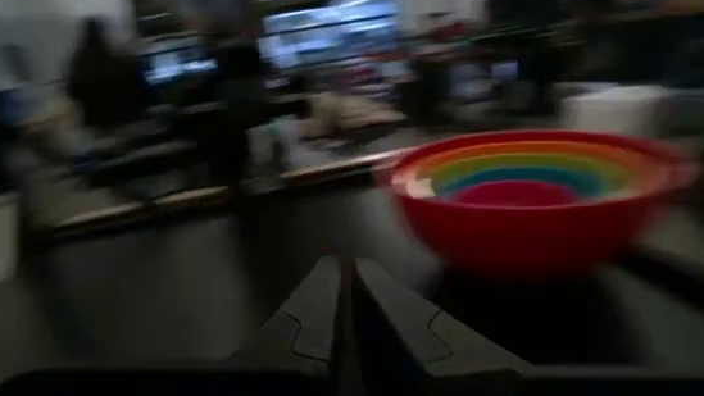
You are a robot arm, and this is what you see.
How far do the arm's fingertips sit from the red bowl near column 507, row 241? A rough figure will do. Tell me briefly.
Around 26 cm, I'd say.
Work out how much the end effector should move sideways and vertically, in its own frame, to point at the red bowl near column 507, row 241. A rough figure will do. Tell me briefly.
You'd move 15 cm to the right and 9 cm down.
